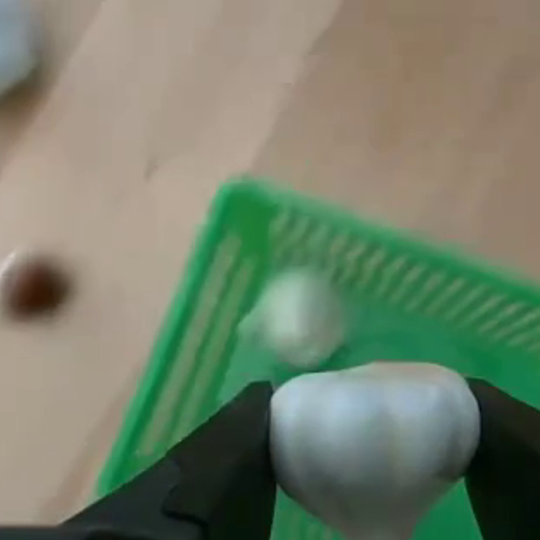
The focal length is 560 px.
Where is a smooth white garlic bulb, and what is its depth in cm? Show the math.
Pixel: (373, 435)
Edge pixels: (271, 413), (435, 501)
Size in pixels = √((435 − 271)² + (501 − 413)²) = 186 px
Real size ≈ 3.0 cm
Depth = focal length × real size ÷ size in pixels = 560 × 3.0 ÷ 186 = 9.0 cm
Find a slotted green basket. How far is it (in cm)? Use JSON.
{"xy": [513, 371], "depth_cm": 22.6}
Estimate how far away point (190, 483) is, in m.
0.07
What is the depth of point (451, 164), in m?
0.24
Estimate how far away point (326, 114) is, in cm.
24.1
